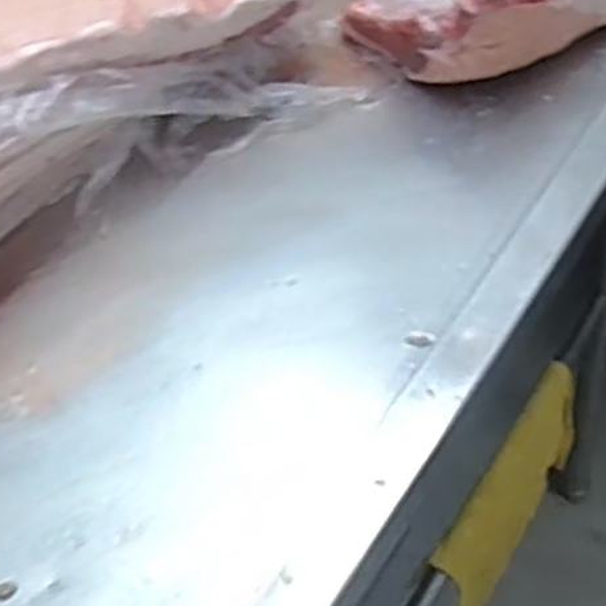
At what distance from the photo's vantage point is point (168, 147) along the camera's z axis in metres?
0.825

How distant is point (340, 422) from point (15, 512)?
0.200 m

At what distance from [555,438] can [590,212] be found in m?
0.520

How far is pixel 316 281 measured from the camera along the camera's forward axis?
0.722 meters

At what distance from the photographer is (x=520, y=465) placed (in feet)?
3.595

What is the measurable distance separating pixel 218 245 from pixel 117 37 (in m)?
0.171

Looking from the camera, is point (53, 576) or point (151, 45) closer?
point (53, 576)

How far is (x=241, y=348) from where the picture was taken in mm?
687

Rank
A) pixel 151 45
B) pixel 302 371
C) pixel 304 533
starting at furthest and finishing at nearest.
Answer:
pixel 151 45, pixel 302 371, pixel 304 533

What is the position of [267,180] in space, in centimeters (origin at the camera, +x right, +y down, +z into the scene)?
(-2.7, -9.9, 79.1)

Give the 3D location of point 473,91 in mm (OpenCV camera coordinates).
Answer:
(150, -187, 839)

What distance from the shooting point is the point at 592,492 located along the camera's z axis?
1468mm

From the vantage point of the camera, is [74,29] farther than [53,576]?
Yes

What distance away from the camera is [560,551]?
1436 millimetres

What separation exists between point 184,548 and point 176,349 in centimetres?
15.0

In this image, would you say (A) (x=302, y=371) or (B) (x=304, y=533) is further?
(A) (x=302, y=371)

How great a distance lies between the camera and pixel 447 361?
0.631 meters

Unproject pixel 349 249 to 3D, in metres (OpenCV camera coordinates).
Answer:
(0.036, -0.041, 0.736)

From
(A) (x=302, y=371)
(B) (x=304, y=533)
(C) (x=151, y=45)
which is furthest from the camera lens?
(C) (x=151, y=45)

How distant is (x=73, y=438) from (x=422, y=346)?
23.1 cm

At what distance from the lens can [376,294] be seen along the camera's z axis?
0.706 m

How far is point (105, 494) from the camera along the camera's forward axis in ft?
2.060

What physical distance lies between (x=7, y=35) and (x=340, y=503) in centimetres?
40.3
